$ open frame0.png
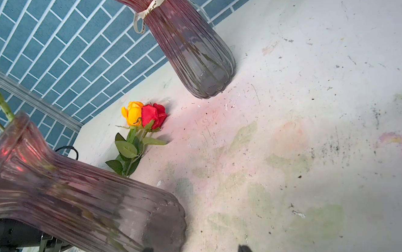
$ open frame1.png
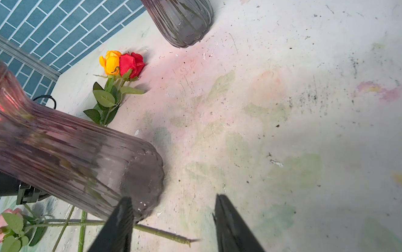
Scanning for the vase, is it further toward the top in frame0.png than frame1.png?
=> No.
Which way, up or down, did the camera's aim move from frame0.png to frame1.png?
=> Down.
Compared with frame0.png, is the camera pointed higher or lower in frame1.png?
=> Lower.
